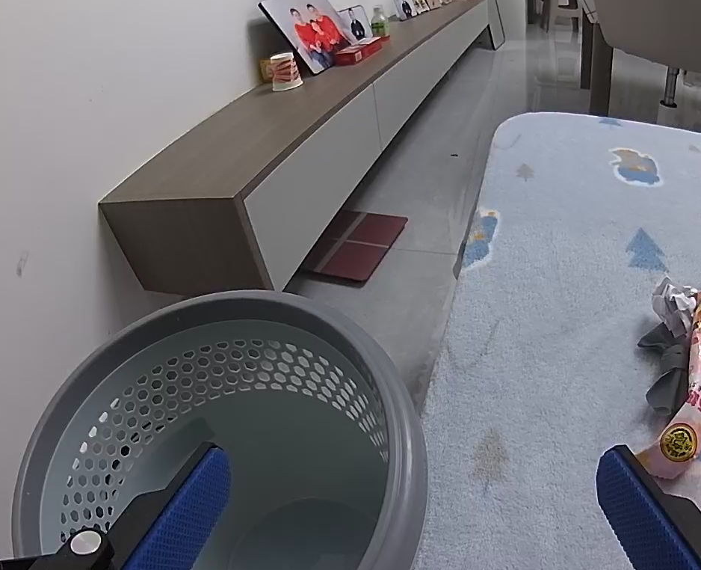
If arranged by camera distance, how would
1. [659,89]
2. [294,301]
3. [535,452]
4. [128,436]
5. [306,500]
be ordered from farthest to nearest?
1. [659,89]
2. [306,500]
3. [128,436]
4. [294,301]
5. [535,452]

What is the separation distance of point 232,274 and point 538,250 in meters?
0.502

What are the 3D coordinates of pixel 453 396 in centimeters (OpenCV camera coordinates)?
(5.6, 6.1, 24.1)

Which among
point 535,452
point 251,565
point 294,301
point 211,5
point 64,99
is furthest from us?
point 211,5

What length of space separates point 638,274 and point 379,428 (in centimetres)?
21.3

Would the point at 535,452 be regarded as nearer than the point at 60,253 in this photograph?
Yes

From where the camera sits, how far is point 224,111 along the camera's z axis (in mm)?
952

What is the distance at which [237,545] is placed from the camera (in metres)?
0.394

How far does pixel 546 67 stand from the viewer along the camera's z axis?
2.290 metres

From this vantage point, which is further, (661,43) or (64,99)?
(661,43)

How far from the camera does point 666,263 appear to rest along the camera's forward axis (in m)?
0.288

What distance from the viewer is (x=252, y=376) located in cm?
35.0

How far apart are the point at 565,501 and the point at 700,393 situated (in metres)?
0.087

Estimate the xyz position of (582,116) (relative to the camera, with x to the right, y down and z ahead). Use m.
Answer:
(0.293, -0.227, 0.515)

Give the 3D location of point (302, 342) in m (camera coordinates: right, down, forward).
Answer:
(-0.032, 0.037, 0.302)

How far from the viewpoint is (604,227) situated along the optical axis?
0.331 meters

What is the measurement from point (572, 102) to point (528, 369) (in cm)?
198.8

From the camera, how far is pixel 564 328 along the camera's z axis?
0.262m

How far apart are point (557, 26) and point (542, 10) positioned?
194mm

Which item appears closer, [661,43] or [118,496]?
[118,496]

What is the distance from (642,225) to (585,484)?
0.799 feet

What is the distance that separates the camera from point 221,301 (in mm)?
313

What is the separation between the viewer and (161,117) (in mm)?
822
